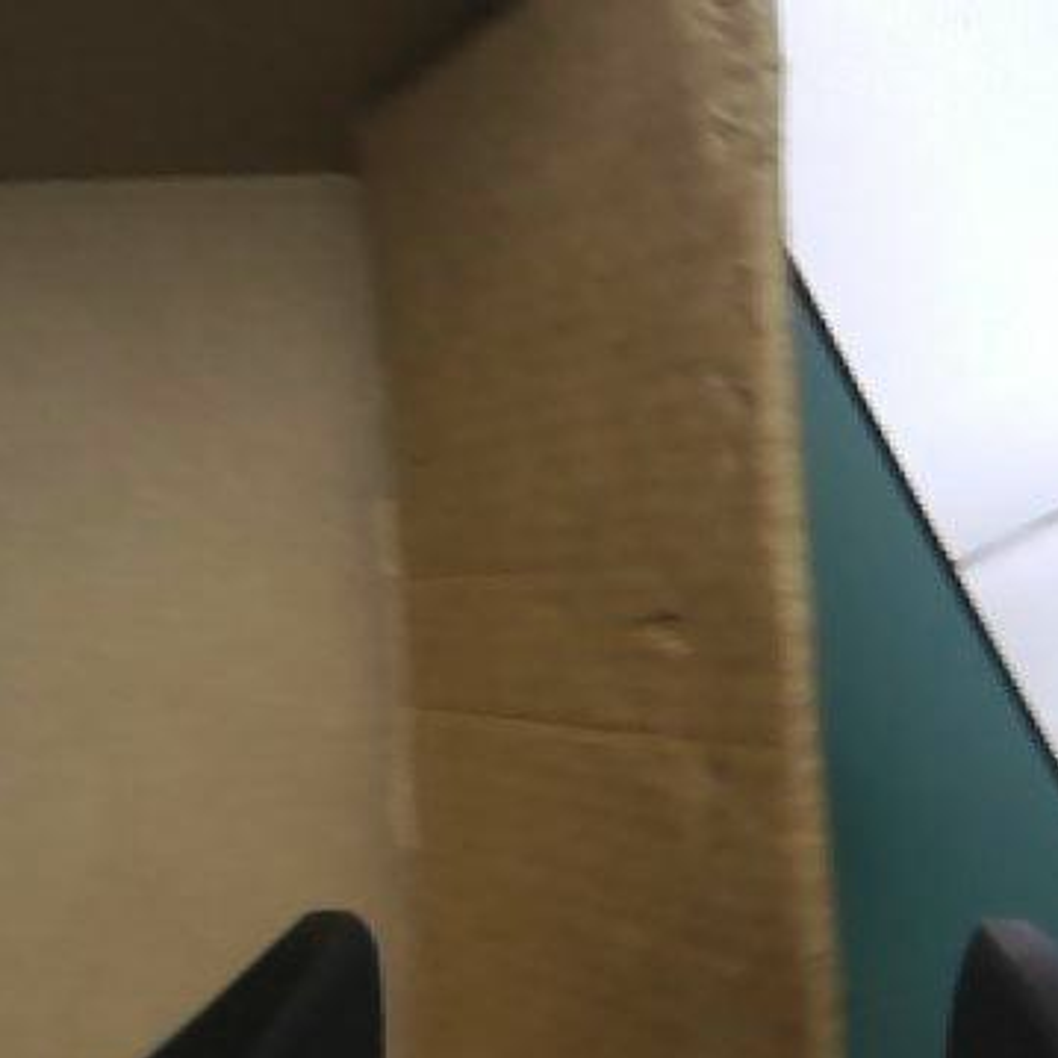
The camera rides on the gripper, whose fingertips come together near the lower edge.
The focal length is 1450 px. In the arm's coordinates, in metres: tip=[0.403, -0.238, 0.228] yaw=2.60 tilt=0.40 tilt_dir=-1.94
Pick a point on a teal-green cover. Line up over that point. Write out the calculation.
Teal-green cover: pixel (956, 817)
Going straight down, the gripper lands at: (711, 827)
Gap right in the image ≈ 0.048 m
Gap up in the image ≈ 0.003 m
Image right, in the arm's axes = (cos(yaw), sin(yaw)) = (cos(2.60), sin(2.60)) = (-0.857, 0.516)
Image up, in the arm's axes = (-sin(yaw), cos(yaw)) = (-0.516, -0.857)
Move = gap right × image right + gap up × image up = 0.048 × (-0.857, 0.516) + 0.003 × (-0.516, -0.857) = (-0.043, 0.022) m
Goal = tip + move = (0.403, -0.238) + (-0.043, 0.022) = (0.360, -0.216) m
Length of the move = √((-0.043)² + 0.022²) = 0.048 m
Already lined up (within 0.02 m)? 0.048 ≥ 0.02, so no
